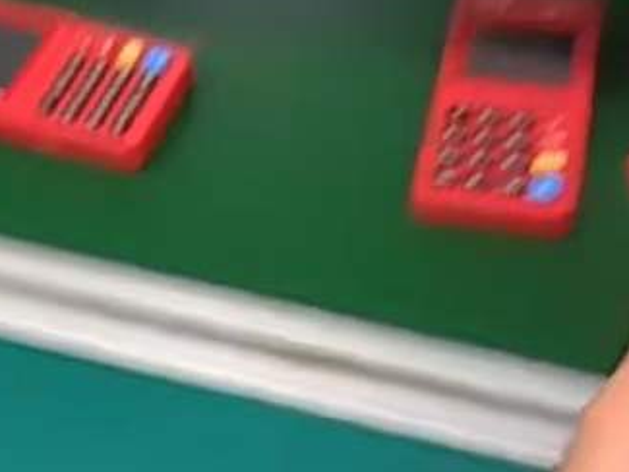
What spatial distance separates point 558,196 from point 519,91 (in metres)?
0.058

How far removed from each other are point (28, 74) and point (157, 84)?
0.061 meters

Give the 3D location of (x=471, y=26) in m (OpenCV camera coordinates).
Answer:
(0.075, -0.100, 0.665)

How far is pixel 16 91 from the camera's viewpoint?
0.651m

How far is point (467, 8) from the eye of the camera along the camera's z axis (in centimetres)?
66.7

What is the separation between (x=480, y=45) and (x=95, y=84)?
0.183 metres

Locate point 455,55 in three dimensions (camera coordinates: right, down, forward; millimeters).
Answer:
(67, -86, 667)

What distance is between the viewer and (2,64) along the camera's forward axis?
66.1 cm

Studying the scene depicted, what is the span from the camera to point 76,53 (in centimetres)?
66.5

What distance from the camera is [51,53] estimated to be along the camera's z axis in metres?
0.664

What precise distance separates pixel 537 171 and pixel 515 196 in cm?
1.5

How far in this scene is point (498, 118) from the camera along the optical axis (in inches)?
24.33

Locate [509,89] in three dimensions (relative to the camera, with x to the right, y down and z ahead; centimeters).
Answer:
(8.9, -6.6, 63.6)

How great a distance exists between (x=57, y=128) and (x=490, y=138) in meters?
0.197

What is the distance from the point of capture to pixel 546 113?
62.3 cm

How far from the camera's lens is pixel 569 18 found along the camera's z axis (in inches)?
25.82

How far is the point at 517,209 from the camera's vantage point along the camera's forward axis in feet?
1.981
